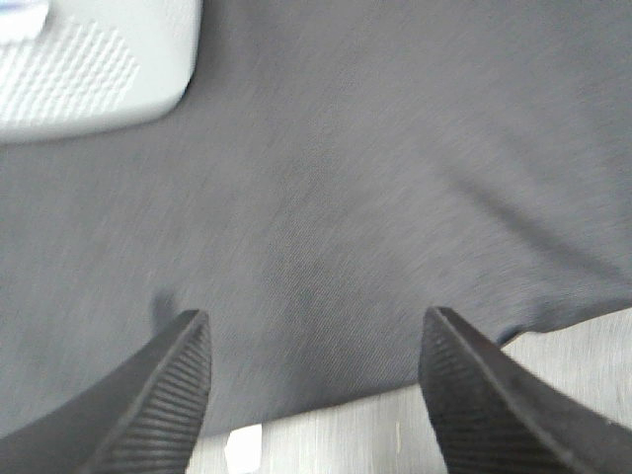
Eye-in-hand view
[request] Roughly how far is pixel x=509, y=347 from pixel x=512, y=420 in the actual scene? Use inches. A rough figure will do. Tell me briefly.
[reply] It's about 12 inches.
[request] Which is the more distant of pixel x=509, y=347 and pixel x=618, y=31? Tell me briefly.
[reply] Probably pixel x=618, y=31.
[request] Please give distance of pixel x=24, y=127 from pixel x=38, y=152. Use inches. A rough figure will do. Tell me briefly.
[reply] Close to 2 inches.
